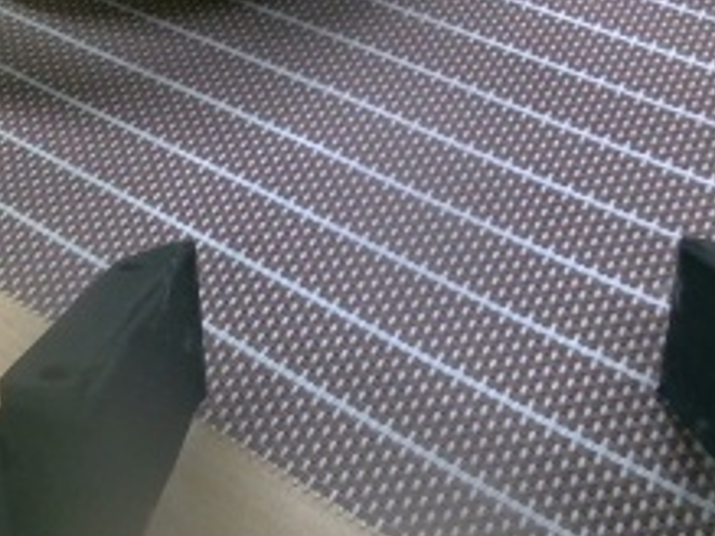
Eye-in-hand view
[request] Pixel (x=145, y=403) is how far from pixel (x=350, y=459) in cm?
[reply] 4.0
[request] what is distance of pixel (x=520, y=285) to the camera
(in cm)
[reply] 11.5
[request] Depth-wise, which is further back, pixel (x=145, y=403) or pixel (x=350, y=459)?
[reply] pixel (x=350, y=459)
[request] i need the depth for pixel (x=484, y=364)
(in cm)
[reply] 11.0
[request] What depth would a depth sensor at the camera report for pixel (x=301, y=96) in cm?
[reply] 13.8
